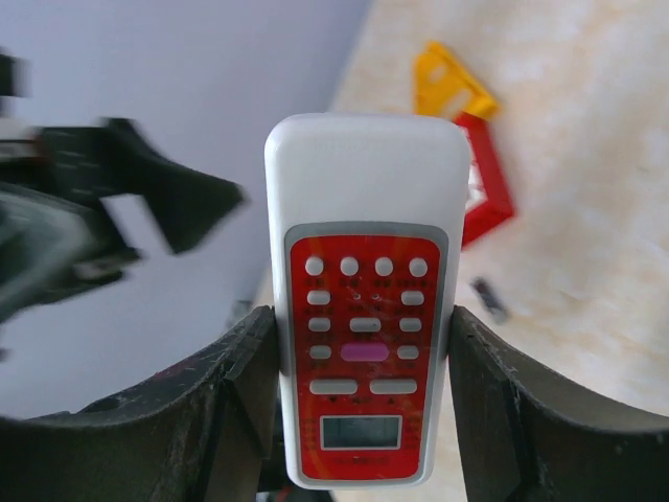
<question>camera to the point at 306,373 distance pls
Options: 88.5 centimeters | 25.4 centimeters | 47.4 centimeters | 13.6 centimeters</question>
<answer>13.6 centimeters</answer>
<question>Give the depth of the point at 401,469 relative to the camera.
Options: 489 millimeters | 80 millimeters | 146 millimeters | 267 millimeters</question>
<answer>146 millimeters</answer>
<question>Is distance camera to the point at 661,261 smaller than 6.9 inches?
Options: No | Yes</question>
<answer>No</answer>
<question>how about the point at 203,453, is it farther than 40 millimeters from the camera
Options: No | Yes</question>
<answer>Yes</answer>
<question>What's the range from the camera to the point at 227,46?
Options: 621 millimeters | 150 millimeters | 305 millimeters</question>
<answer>621 millimeters</answer>
